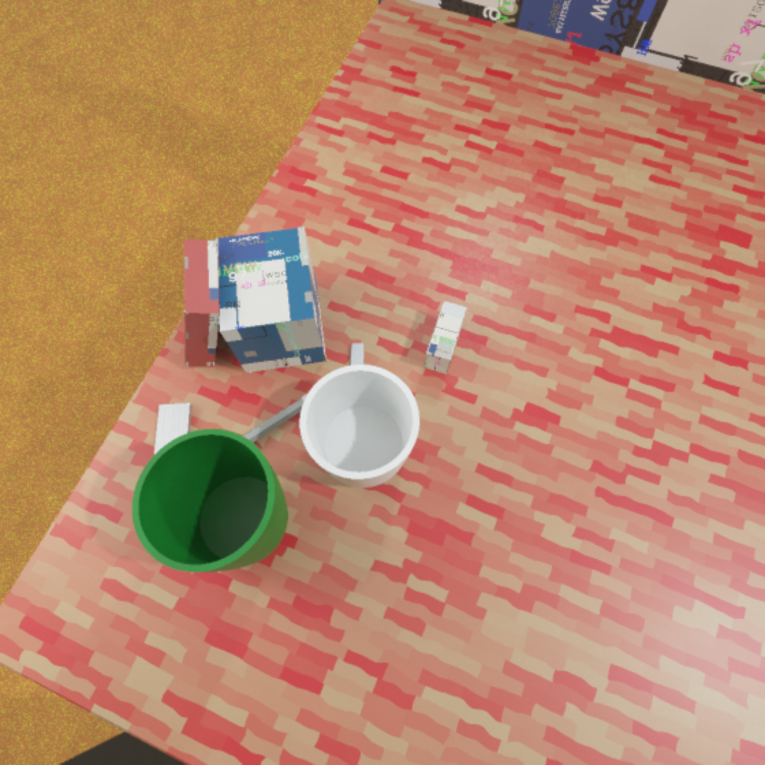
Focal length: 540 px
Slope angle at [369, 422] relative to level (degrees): 0
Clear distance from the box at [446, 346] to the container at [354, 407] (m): 0.05
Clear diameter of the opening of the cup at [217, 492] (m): 0.09
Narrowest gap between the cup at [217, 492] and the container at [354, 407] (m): 0.03
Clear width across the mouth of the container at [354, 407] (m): 0.08
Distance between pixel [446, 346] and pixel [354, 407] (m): 0.10
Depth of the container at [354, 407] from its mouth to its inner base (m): 0.07
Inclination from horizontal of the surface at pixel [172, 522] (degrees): 85
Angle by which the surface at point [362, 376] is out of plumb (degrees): 7
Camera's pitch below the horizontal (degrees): 68
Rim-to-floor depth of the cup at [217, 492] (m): 0.10
